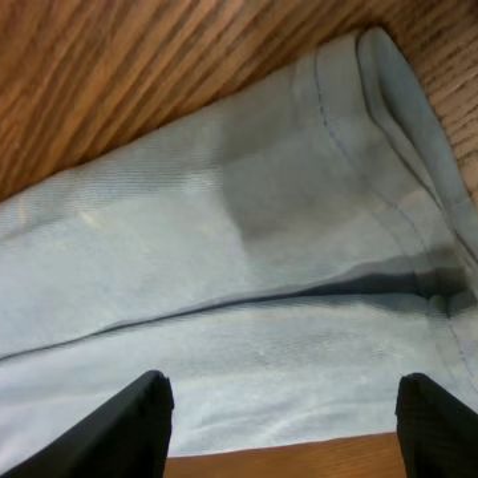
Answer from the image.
<question>Robot self-check: advance 3.5 centimetres in gripper direction; still short of the fabric @ x=252, y=258? Yes or no?</question>
<answer>yes</answer>
<question>How far do I need to slide sideways to line up with the fabric @ x=252, y=258? Roughly is fine.</question>
<answer>left: 1 centimetre</answer>
